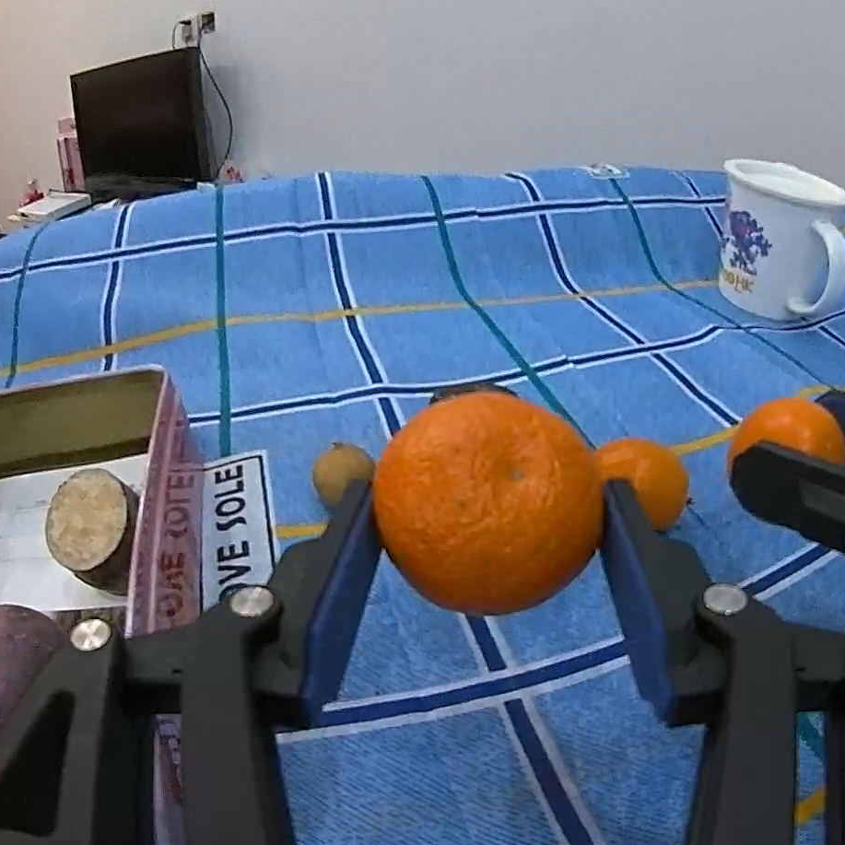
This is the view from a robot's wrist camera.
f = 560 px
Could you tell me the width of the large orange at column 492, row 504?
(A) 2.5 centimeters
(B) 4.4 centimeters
B
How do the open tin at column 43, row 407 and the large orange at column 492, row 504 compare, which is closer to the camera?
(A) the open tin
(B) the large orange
B
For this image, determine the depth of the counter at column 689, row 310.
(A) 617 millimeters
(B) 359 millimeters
B
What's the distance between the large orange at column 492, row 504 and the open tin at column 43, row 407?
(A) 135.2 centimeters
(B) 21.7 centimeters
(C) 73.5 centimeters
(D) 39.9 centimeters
B
